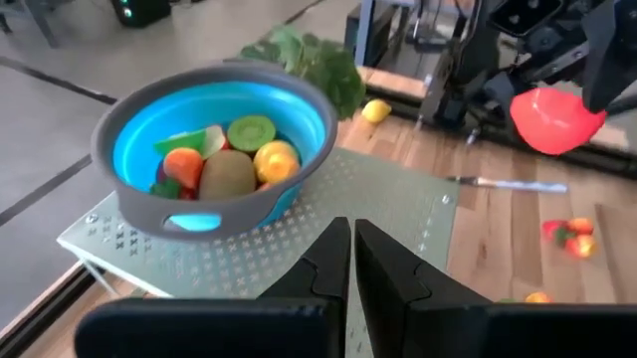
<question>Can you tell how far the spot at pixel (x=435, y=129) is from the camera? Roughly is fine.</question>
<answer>Approx. 67 cm</answer>
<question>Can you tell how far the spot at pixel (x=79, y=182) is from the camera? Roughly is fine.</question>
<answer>Approx. 166 cm</answer>
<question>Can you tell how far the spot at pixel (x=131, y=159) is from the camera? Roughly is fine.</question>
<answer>Approx. 28 cm</answer>
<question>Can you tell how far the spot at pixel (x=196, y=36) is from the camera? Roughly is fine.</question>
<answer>Approx. 302 cm</answer>
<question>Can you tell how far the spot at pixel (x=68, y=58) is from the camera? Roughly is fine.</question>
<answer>Approx. 259 cm</answer>
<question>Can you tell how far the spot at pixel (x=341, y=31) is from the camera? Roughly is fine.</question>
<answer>Approx. 327 cm</answer>
